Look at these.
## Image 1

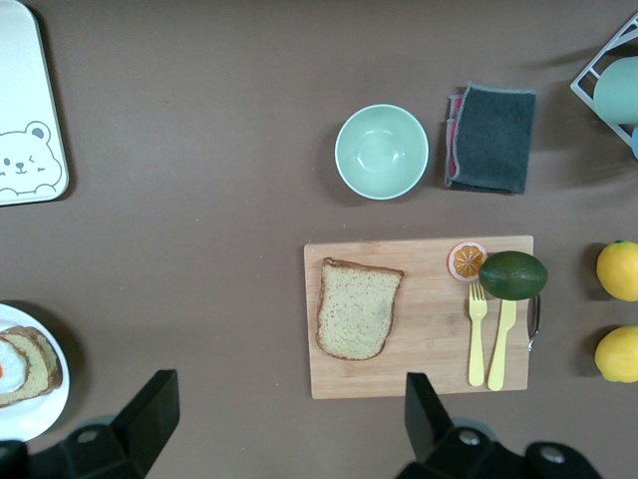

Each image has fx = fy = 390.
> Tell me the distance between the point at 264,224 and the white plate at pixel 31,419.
18.6 inches.
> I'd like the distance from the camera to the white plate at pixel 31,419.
23.2 inches.
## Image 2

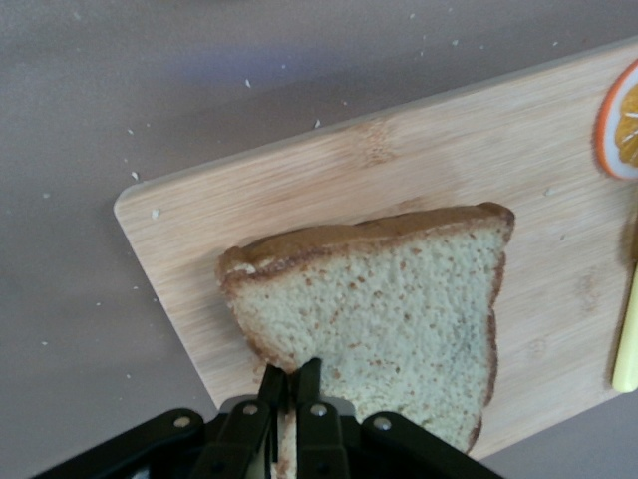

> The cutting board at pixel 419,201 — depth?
6.5 inches.
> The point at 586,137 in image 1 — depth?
21.2 inches.
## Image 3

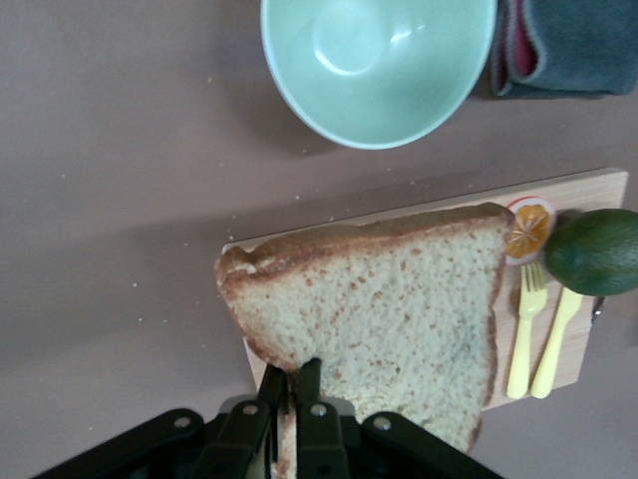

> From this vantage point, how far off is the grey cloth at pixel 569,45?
9.5 inches.
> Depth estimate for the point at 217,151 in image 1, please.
21.5 inches.
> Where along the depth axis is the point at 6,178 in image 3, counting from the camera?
8.9 inches.
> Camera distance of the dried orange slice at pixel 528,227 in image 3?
11.9 inches.
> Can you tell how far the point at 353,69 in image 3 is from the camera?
9.3 inches.
